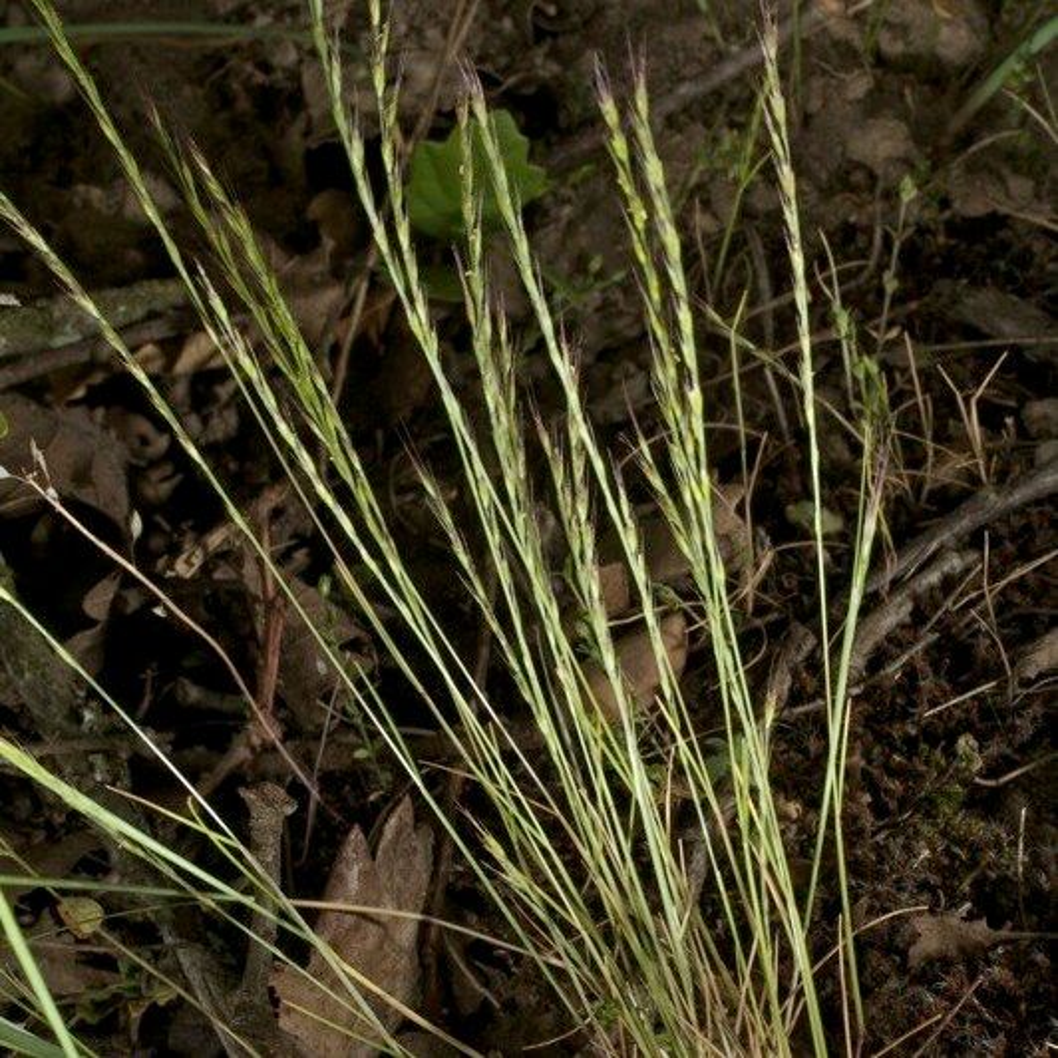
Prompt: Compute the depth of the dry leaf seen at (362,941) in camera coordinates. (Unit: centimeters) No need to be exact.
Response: Approximately 38 centimeters.

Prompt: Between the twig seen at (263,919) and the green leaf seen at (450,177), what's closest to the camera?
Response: The twig.

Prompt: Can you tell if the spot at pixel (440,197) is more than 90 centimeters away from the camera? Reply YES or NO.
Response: NO.

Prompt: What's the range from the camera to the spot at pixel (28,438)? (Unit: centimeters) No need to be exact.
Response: Approximately 41 centimeters.

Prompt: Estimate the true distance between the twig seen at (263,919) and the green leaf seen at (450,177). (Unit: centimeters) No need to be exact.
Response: Approximately 16 centimeters.

